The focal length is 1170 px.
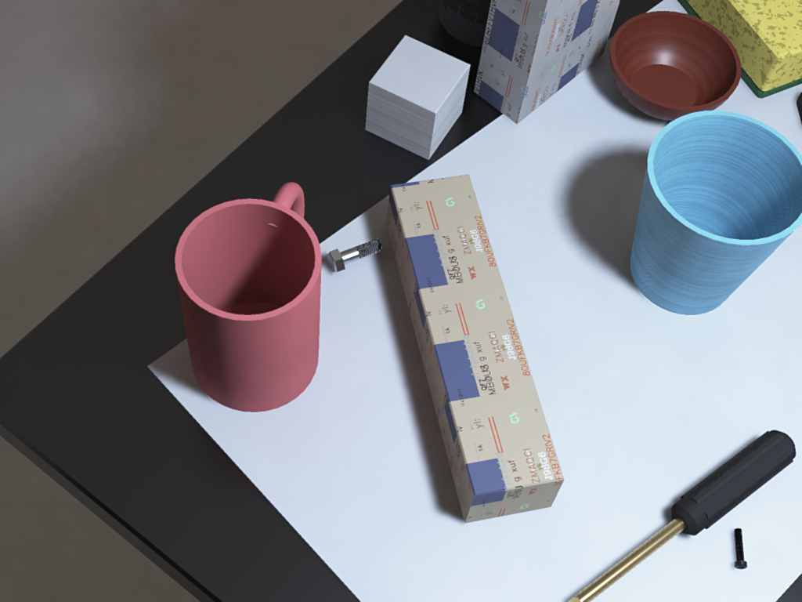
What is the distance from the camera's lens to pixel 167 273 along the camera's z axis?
26.04 inches

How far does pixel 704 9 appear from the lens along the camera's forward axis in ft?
2.556

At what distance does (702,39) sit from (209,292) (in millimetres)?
365

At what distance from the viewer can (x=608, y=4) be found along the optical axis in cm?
72.0

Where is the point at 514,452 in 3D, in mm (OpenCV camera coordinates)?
(56, 75, 577)

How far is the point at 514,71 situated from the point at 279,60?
1132 millimetres

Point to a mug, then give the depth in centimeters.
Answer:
(251, 280), 63.1 centimeters

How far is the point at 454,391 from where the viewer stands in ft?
1.943

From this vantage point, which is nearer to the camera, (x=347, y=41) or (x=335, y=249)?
(x=335, y=249)

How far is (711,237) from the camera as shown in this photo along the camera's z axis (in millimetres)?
588

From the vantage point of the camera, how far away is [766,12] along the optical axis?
74.7 centimetres

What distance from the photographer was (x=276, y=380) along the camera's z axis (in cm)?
59.5

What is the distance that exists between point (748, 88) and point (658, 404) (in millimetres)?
248

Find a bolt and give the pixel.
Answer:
(352,255)

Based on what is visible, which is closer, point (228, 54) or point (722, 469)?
point (722, 469)

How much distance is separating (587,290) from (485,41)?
16.4 cm

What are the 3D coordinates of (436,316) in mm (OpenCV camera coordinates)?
(19, 8, 614)

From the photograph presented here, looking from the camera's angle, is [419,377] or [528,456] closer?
[528,456]

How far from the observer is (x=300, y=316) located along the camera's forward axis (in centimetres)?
55.6
